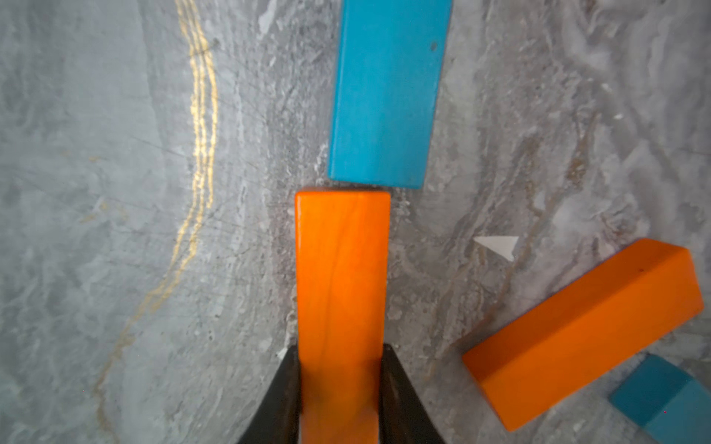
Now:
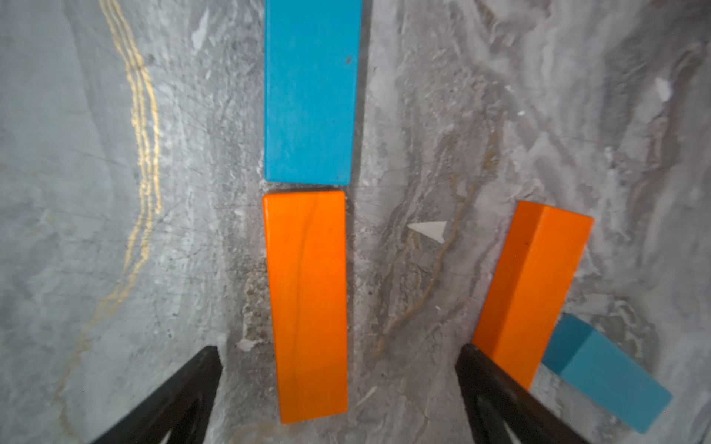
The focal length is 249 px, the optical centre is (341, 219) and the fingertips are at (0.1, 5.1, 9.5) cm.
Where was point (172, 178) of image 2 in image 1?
[227, 171]
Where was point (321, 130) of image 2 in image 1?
[396, 124]
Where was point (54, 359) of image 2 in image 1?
[97, 350]
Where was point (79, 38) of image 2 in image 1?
[146, 19]
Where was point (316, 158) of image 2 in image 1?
[387, 157]
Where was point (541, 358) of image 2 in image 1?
[610, 400]
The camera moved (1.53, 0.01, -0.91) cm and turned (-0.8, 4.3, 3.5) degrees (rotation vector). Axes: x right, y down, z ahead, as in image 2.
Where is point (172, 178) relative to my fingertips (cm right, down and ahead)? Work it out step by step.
Match in image 1: (227, 171)
Lens distortion: small
With the camera's turn undone = (227, 171) rotated by (0.8, -4.3, -3.5) degrees = (200, 173)
Shift in x = 200 - 172 = 28 px
Pixels from centre = 200 - 341 = -141 px
Depth = (focal length × move right - pixels from centre × move ahead) / shift = (249 × 1.53 - (-141) × (-0.91)) / 28 = (380.97 - 128.31) / 28 = 252.66 / 28 = 9.0 cm
Right of the camera = (x - centre x) × depth / focal length = (172 - 341) × 9.0 / 249 = -6.1 cm
Down from the camera = (y - centre y) × depth / focal length = (178 - 219) × 9.0 / 249 = -1.5 cm
Offset = (right, down, depth) - fingertips = (-6.1, -1.5, 9.0) - (0.1, 5.1, 9.5) = (-6.2, -6.6, -0.5) cm
Would closing now pinch that exact spot? no
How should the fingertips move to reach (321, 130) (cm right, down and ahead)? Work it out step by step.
Match in image 1: (396, 124)
Lens distortion: small
With the camera's turn undone = (396, 124) rotated by (0.8, -4.3, -3.5) degrees = (371, 119)
Shift in x = 371 - 321 = 50 px
Pixels from centre = 371 - 341 = 30 px
Depth = (focal length × move right - pixels from centre × move ahead) / shift = (249 × 1.53 - 30 × (-0.91)) / 50 = (380.97 - (-27.3)) / 50 = 408.27 / 50 = 8.2 cm
Right of the camera ≈ -0.7 cm
Down from the camera ≈ -2.7 cm
Offset = (right, down, depth) - fingertips = (-0.7, -2.7, 8.2) - (0.1, 5.1, 9.5) = (-0.8, -7.8, -1.3) cm
Would closing now pinch that exact spot? no
